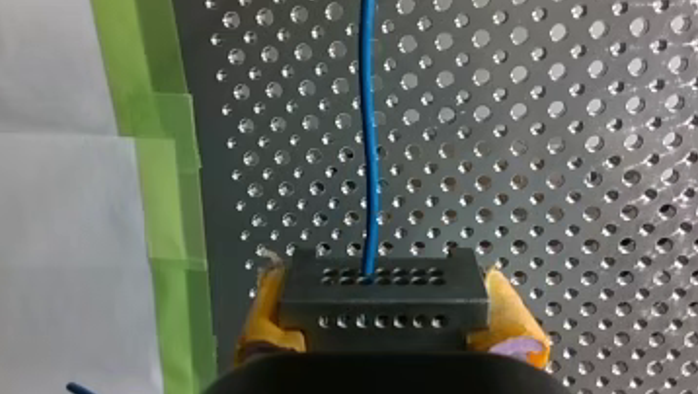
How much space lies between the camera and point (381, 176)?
350 millimetres

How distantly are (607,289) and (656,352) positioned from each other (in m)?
0.05

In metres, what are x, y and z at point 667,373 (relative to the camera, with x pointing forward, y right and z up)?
(0.350, 0.195, -0.108)

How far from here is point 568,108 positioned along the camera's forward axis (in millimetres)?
319

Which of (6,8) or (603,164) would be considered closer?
(603,164)

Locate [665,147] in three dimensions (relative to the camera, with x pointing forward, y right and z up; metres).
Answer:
(0.315, 0.172, 0.027)

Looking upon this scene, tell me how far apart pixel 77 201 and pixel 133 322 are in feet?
0.30

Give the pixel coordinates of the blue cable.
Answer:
(371, 127)

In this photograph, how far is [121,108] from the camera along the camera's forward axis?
370mm

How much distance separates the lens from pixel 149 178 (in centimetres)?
38.0

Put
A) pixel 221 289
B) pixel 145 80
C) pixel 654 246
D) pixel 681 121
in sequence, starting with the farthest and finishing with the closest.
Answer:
pixel 221 289 → pixel 145 80 → pixel 654 246 → pixel 681 121

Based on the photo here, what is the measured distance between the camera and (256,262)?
0.38m

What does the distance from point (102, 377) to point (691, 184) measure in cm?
41.5

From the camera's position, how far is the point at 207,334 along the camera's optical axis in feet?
1.33

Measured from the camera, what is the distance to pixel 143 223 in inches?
15.39

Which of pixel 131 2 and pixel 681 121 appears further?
pixel 131 2

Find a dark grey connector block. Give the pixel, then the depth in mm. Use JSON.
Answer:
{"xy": [385, 287], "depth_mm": 119}

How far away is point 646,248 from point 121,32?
331mm

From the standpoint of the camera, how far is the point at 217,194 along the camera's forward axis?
374 mm
